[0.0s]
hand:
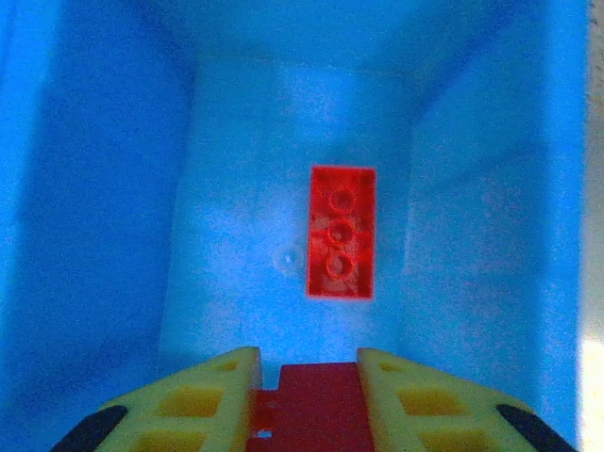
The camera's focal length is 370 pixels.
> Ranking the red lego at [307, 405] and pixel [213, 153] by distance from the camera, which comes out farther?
pixel [213, 153]
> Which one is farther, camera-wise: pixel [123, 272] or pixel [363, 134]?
pixel [363, 134]
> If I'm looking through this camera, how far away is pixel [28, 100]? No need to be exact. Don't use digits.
nine centimetres
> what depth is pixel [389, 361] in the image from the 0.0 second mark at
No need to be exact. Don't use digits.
eight centimetres
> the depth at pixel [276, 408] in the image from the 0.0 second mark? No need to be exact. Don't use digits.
seven centimetres
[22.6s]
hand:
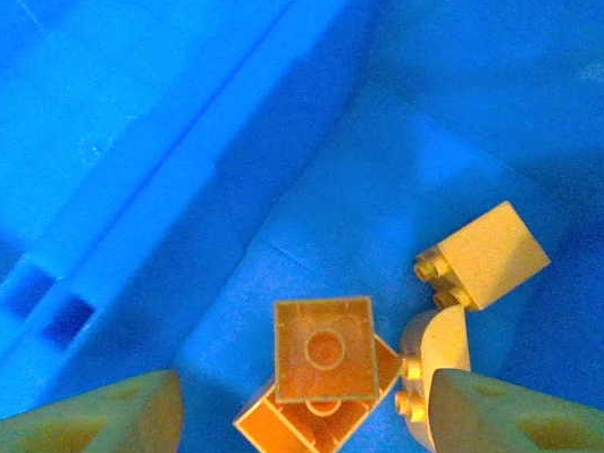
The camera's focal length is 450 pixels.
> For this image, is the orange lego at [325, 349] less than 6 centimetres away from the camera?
no
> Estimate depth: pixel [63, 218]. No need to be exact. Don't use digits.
ten centimetres
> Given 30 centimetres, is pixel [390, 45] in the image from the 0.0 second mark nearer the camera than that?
yes
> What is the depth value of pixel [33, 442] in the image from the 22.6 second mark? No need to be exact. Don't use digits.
seven centimetres
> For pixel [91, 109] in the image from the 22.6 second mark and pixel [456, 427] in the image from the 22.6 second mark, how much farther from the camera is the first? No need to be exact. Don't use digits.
fourteen centimetres
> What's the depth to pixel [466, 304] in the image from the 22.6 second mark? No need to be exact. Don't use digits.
eighteen centimetres
